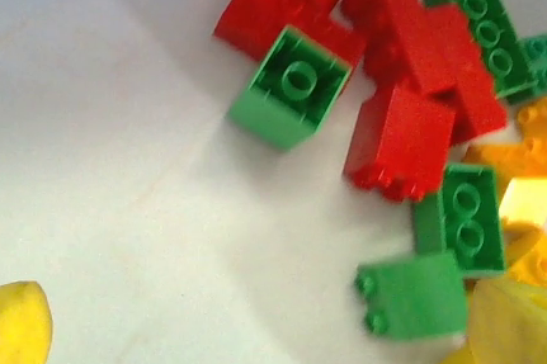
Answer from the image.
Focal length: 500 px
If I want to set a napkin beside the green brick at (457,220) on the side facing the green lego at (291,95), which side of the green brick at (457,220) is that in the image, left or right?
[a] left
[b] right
a
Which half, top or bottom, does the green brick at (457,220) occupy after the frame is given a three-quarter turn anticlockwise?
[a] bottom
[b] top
a
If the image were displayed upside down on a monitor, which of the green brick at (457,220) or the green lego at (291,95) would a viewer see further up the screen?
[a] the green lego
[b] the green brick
b
